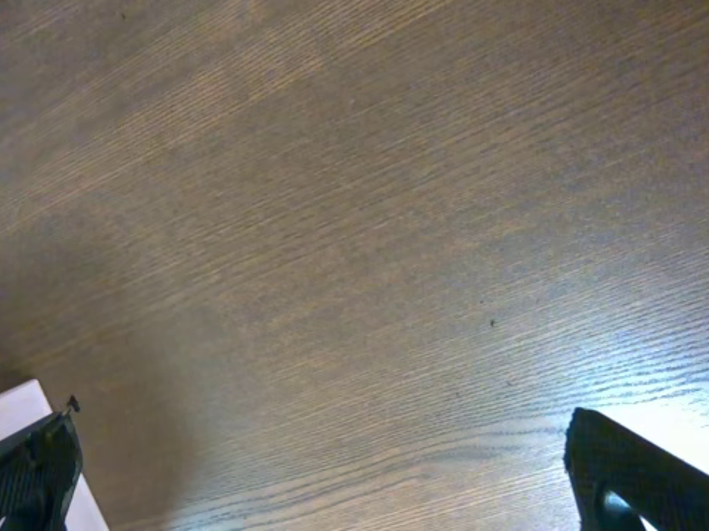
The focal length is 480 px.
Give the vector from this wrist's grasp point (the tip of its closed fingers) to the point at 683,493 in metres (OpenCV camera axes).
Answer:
(0.054, -0.003, -0.024)

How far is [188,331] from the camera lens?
0.332 metres

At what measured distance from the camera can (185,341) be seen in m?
0.333

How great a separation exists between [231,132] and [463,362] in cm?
21.6

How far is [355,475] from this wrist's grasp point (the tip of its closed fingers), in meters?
0.265

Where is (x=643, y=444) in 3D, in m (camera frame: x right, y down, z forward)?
(0.046, 0.029, 0.081)

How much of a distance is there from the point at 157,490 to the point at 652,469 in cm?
36.2

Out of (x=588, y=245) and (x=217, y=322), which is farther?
(x=217, y=322)

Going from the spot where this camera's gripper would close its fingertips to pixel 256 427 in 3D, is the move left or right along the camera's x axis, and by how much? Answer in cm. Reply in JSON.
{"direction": "left", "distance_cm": 6.1}

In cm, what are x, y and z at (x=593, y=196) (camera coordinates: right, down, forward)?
(14.4, -4.2, 30.3)

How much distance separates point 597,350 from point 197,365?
0.265 m

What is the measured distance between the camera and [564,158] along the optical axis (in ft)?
0.991

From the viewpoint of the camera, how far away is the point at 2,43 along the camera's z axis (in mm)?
319

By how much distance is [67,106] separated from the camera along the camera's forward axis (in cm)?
32.1

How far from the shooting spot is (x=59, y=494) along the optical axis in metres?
0.083

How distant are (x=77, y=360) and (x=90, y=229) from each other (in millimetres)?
100

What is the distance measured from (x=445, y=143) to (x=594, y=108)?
0.088m

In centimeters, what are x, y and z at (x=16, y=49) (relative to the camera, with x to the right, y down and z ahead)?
(-24.1, -15.5, 31.8)

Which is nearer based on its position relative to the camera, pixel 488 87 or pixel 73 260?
pixel 488 87

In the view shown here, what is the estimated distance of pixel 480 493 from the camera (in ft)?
1.082

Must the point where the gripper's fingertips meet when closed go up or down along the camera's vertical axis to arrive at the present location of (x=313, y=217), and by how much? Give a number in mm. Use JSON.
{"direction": "up", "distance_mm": 66}

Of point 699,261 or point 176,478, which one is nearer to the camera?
point 699,261

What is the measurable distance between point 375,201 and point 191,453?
8.91 inches

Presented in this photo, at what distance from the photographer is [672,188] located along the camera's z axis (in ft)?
0.984

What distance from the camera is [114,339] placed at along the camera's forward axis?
13.28 inches
